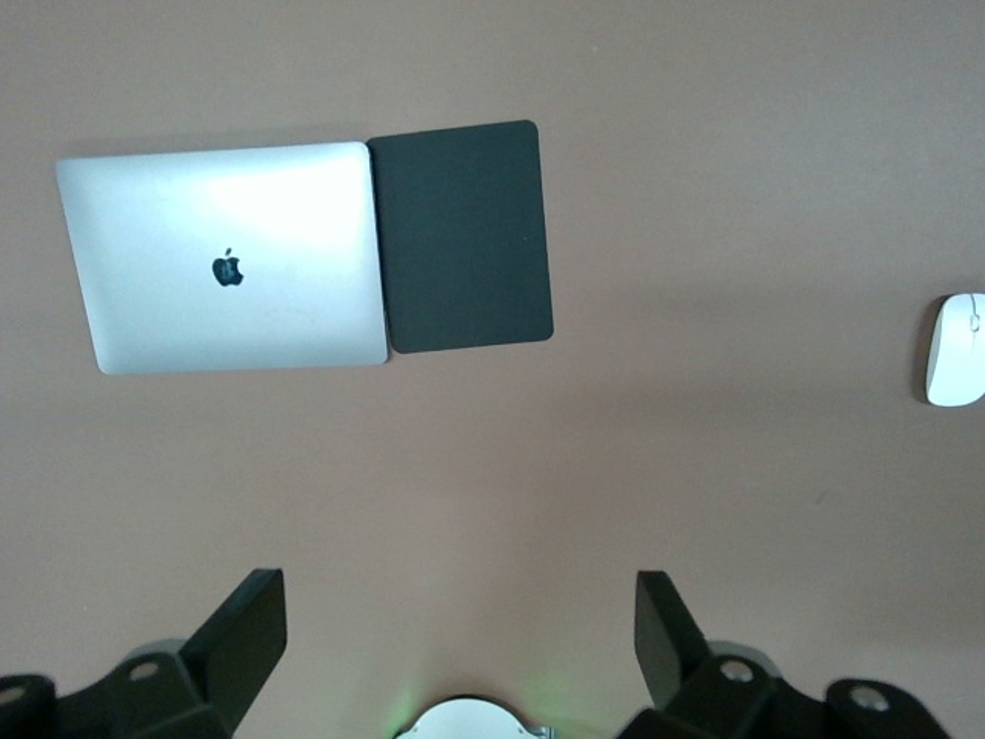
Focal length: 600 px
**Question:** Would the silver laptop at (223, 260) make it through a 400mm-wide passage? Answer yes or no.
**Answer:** Yes

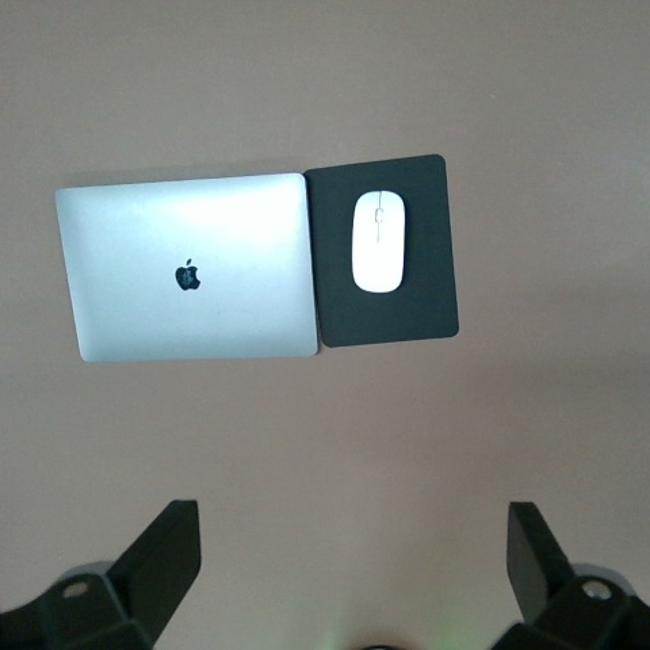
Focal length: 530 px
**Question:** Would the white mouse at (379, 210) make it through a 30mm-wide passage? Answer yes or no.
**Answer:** No

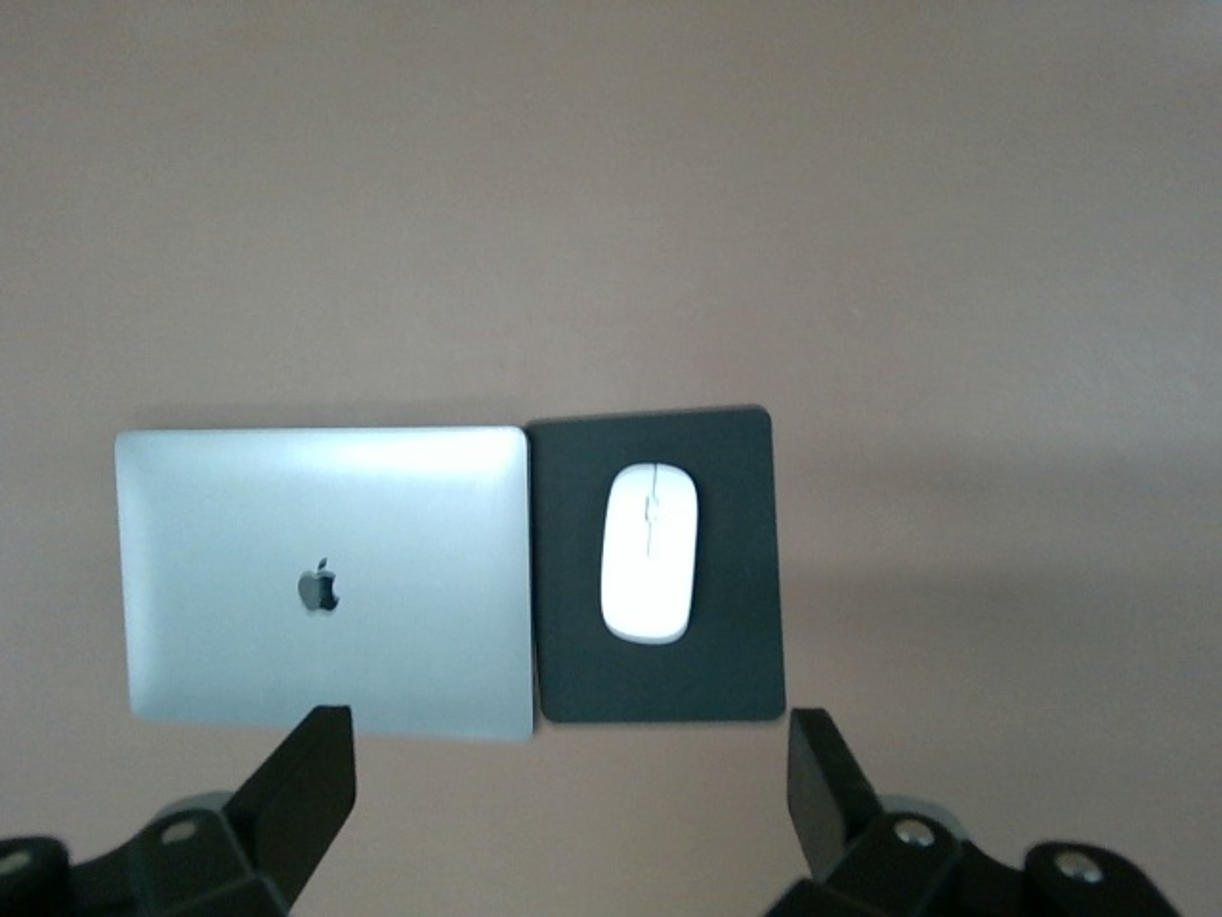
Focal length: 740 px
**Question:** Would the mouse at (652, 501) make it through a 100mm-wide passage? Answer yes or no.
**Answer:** Yes

